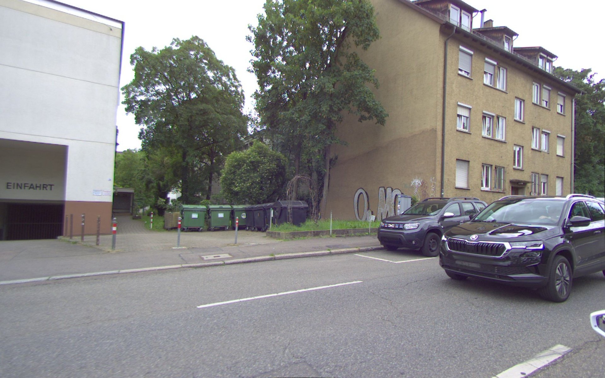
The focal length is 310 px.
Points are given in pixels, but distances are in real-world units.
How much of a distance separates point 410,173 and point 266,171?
33.7 feet

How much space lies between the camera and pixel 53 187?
16.9 metres

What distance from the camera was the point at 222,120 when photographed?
27.8m

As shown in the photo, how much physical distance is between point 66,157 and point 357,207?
671 inches

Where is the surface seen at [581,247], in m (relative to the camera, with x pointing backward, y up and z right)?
(-5.15, -0.90, 4.60)

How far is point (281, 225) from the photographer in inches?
472

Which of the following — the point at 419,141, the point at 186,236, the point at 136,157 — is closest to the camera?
the point at 186,236

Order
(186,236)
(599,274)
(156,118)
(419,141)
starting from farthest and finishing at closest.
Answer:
(156,118) > (419,141) > (186,236) > (599,274)

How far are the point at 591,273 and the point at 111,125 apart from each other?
18.2m

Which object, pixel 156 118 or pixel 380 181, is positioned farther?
pixel 156 118

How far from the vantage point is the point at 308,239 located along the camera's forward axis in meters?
10.9

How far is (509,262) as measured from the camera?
5120 millimetres

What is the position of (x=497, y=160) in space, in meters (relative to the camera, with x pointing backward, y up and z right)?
(-18.03, 1.74, 11.18)

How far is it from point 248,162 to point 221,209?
5951 mm

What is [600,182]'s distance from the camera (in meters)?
28.8

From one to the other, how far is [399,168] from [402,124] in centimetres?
231

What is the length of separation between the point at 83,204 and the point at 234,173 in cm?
997

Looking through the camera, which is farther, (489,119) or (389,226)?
(489,119)

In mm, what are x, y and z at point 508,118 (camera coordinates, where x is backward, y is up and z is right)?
(-18781, 4227, 12341)

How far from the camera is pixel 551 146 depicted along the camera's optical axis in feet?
71.2

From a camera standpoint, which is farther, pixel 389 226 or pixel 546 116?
pixel 546 116

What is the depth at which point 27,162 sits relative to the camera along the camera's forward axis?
16279 millimetres

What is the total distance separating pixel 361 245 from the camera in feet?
33.1
